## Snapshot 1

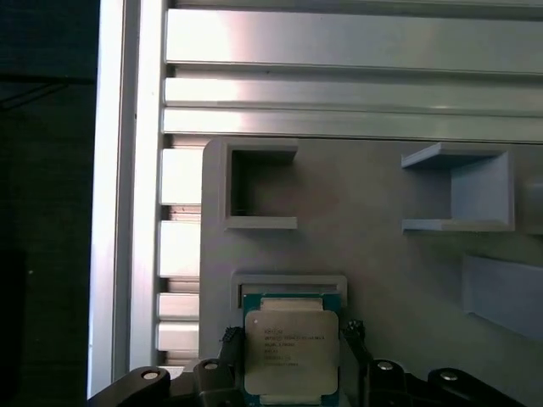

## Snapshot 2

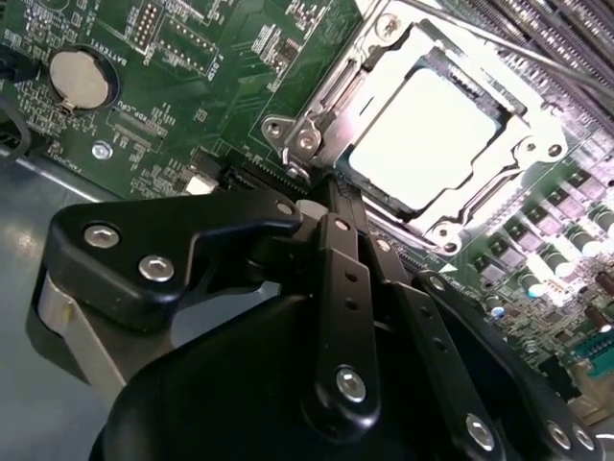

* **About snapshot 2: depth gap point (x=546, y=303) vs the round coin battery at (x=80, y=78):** 2 inches
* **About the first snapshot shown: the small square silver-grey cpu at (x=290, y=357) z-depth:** 6 inches
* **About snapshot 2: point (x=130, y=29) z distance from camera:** 5 inches
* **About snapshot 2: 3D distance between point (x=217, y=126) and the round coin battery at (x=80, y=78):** 2 inches
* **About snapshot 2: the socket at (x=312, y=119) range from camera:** 5 inches
